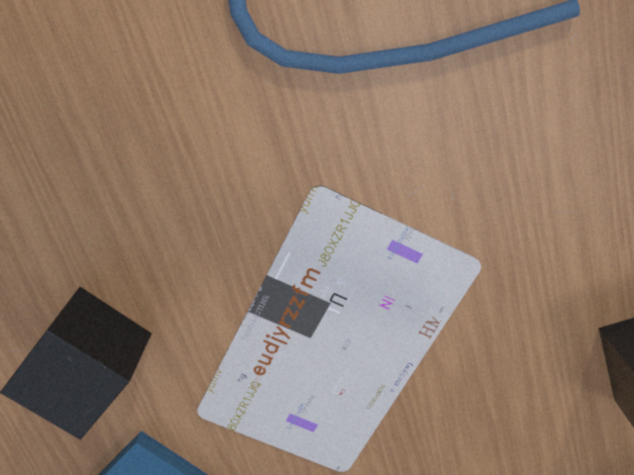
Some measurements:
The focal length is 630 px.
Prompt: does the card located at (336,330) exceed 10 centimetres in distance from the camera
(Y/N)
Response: Y

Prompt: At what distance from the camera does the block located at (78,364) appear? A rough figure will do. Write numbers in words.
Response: sixteen centimetres

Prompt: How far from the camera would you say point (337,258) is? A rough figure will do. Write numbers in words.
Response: eighteen centimetres

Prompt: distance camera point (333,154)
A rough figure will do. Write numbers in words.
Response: seventeen centimetres

